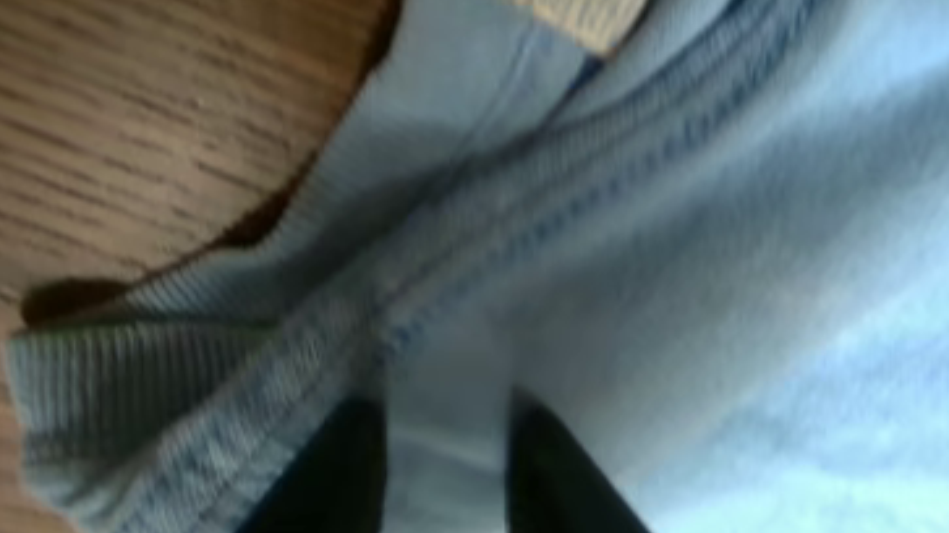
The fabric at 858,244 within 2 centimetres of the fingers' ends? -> No
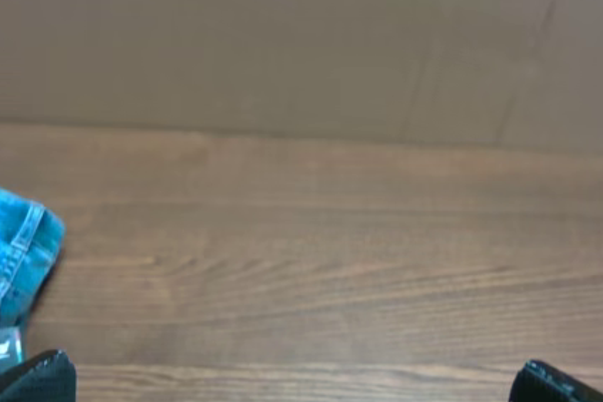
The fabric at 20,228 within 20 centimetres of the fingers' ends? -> No
